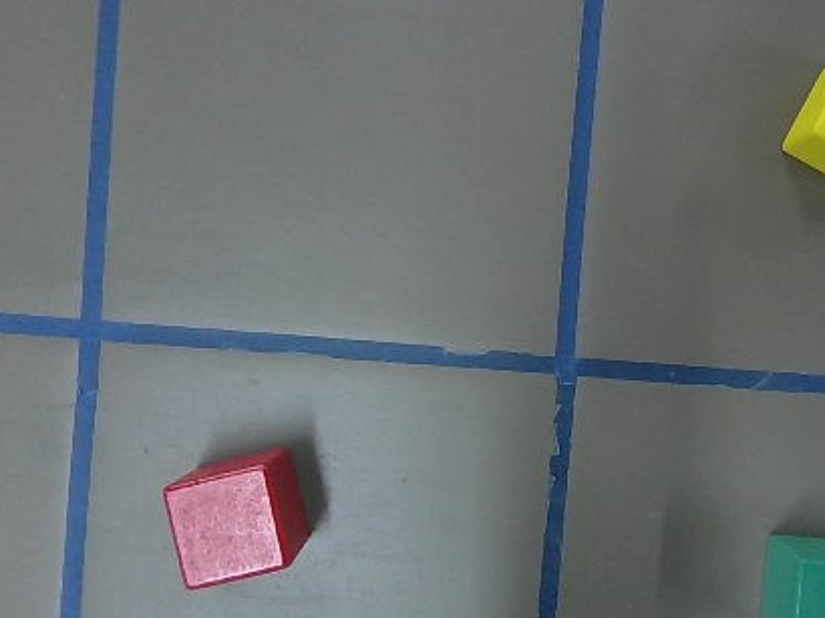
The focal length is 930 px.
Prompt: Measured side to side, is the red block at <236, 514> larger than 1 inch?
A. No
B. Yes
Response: B

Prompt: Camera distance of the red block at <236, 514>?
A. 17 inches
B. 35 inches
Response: A

